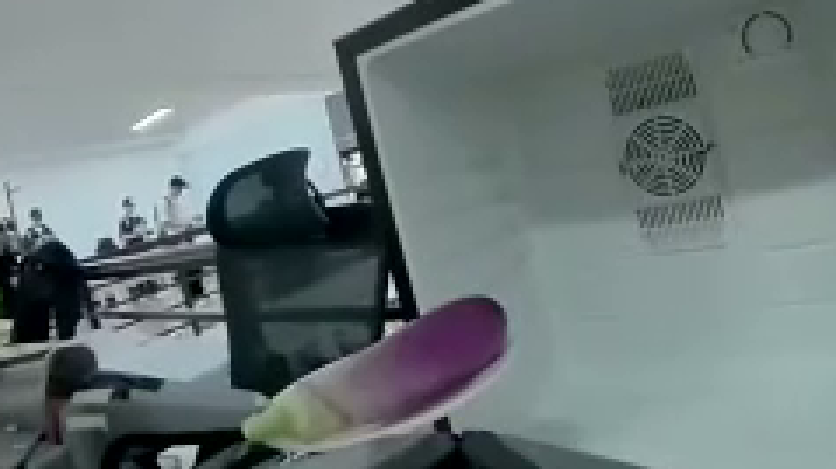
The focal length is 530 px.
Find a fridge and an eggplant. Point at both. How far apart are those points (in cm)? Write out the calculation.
Fridge: pixel (655, 215), depth ≈ 53.9 cm
Eggplant: pixel (386, 365), depth ≈ 26.0 cm
Offset across the image ≈ 24.8 cm
Depth offset = 53.9 - 26.0 = 27.9 cm
Straight-line distance = √(offset across the image² + depth offset²) = √(24.8² + 27.9²) = 37.3 cm
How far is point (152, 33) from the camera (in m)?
4.177
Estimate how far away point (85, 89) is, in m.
3.952
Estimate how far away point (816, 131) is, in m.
0.443
